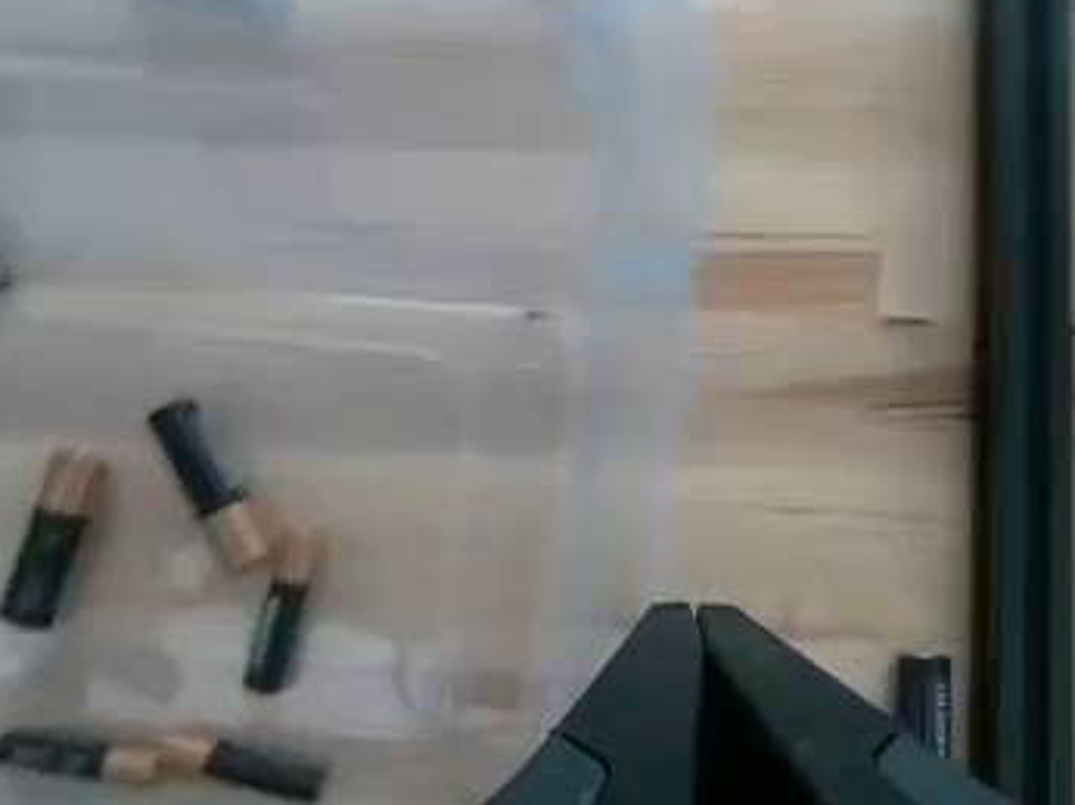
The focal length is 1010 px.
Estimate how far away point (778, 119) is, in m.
0.288
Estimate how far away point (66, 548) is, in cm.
27.8
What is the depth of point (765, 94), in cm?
28.9
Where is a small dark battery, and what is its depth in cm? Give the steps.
Position in the image: (76, 470)
Opposite edges: (25, 625), (85, 452)
Size in the image = sqrt((85 - 25)^2 + (625 - 452)^2) = 183 px
Real size ≈ 5.1 cm
Depth = focal length * real size / size in the image = 1010 * 5.1 / 183 = 28.1 cm
